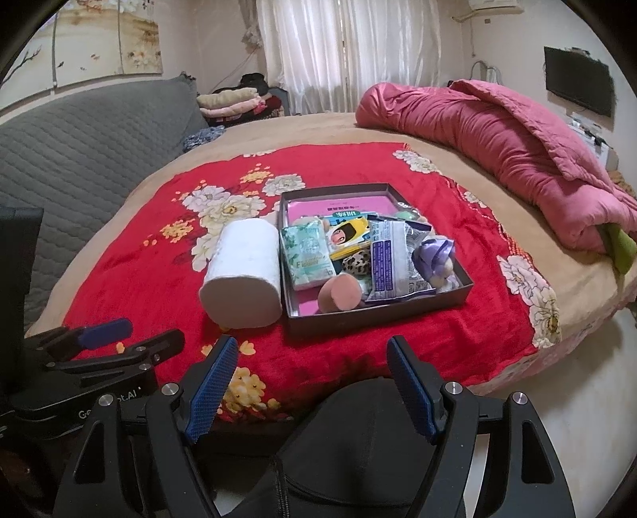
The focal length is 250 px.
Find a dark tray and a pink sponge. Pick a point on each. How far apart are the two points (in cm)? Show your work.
Dark tray: pixel (382, 315), depth ≈ 25.2 cm
Pink sponge: pixel (339, 295), depth ≈ 24.2 cm
Difference across the image ≈ 5.4 cm
Depth difference = 25.2 − 24.2 = 1.0 cm
Distance = √(difference across the image² + depth difference²) = √(5.4² + 1.0²) = 5.5 cm
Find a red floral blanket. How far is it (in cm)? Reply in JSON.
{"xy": [131, 275], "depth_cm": 36.8}
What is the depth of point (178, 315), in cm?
30.0
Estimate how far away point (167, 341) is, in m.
0.14
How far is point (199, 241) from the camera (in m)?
0.42
